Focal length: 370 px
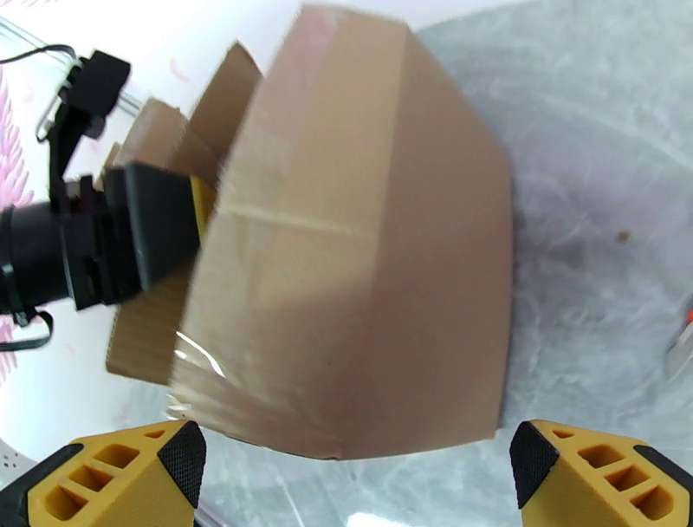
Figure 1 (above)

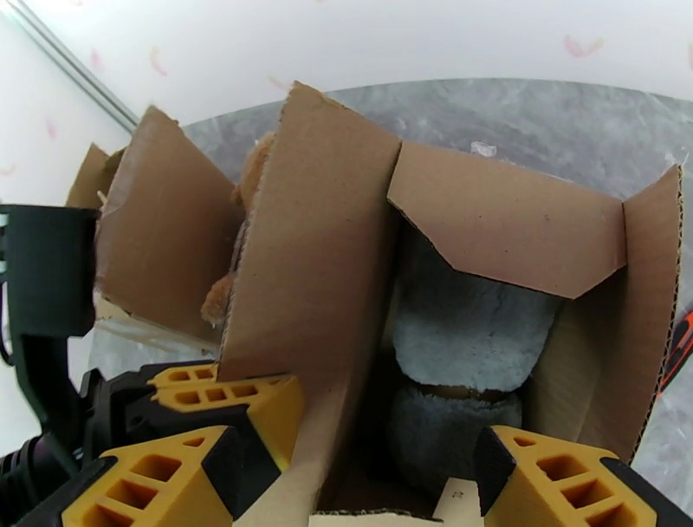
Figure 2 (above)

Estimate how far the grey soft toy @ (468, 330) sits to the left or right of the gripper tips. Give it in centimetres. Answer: Right 6.3 cm
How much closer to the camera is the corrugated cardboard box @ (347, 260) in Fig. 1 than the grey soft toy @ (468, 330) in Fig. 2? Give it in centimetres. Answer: 6.1 cm
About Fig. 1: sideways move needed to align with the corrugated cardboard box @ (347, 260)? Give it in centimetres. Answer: Left 0.5 cm
